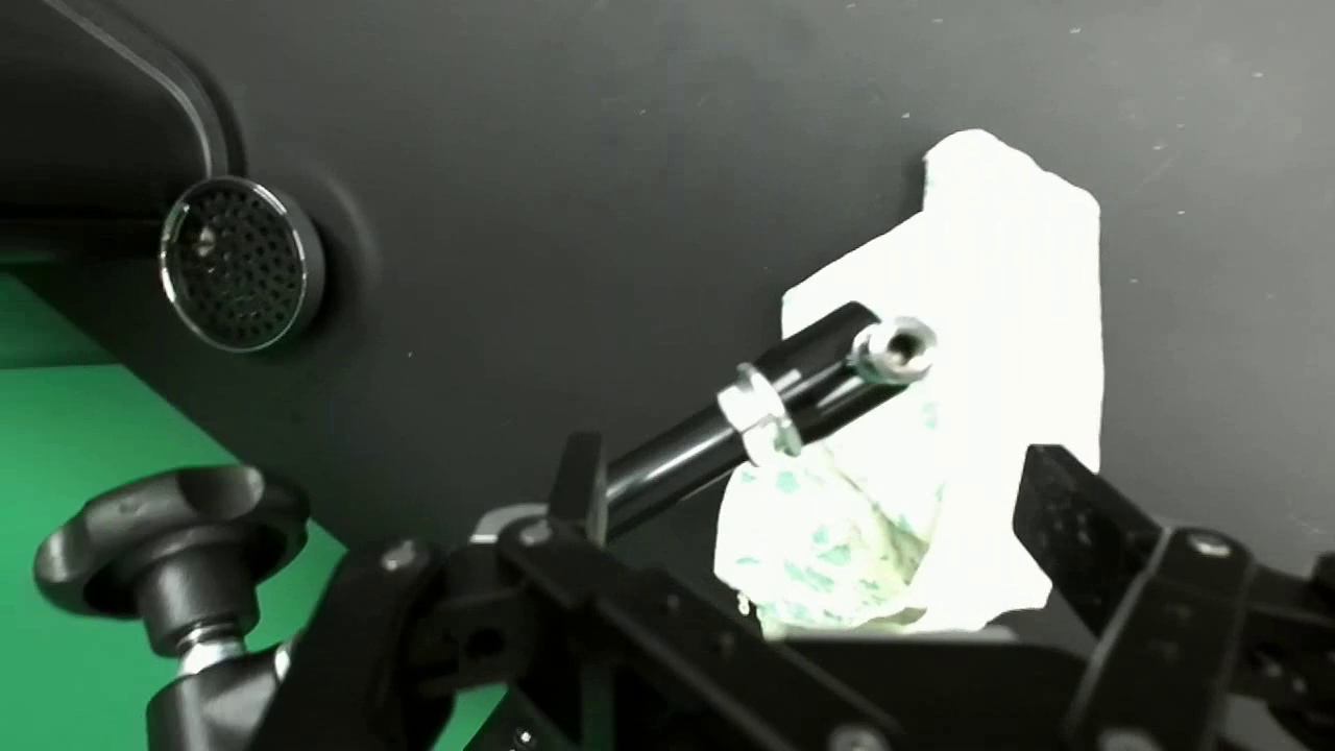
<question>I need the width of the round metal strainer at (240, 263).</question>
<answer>9.2 centimetres</answer>
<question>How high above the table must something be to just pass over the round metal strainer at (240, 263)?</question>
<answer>3.4 centimetres</answer>
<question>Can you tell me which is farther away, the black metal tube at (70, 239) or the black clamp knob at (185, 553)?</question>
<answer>the black metal tube</answer>
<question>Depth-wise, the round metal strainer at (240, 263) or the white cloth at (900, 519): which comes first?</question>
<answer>the white cloth</answer>
